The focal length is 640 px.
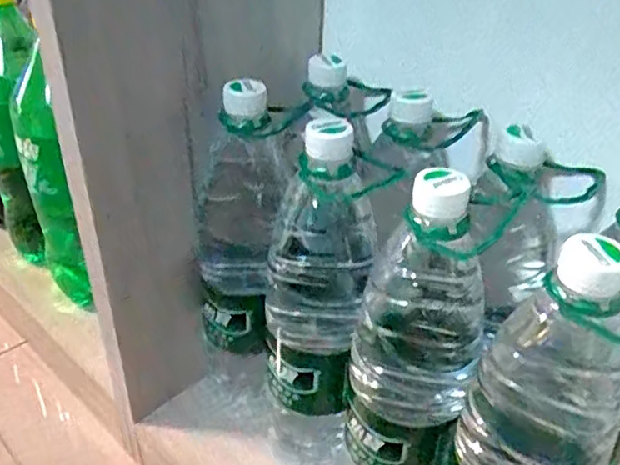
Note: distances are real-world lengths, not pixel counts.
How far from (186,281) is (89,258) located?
87 millimetres

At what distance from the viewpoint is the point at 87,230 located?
1.776 ft

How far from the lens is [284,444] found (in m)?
0.598

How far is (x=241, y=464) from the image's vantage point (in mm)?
604

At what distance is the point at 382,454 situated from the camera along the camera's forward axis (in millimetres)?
459

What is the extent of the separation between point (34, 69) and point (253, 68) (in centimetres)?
21.0

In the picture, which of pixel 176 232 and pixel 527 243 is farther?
pixel 176 232

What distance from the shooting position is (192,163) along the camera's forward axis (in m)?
0.536

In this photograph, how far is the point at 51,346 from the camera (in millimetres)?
717

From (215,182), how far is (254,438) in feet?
0.820

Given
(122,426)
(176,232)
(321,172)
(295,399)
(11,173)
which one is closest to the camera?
(321,172)

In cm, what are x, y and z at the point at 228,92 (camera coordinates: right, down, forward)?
(-6.0, -10.4, 47.5)

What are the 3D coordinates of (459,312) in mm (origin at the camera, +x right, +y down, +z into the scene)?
(103, 55, 439)

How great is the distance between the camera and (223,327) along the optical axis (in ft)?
1.849

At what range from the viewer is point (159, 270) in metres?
0.580

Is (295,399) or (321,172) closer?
(321,172)

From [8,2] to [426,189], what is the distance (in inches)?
22.72

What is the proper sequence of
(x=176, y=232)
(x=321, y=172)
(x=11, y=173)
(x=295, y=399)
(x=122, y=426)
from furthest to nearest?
1. (x=11, y=173)
2. (x=122, y=426)
3. (x=176, y=232)
4. (x=295, y=399)
5. (x=321, y=172)

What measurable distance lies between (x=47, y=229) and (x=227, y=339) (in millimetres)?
298

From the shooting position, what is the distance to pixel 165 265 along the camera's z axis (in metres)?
0.580

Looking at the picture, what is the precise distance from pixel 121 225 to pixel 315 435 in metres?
0.257

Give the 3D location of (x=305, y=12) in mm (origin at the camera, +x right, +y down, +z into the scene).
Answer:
(-4, -207, 602)

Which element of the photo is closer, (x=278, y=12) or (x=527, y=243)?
(x=527, y=243)
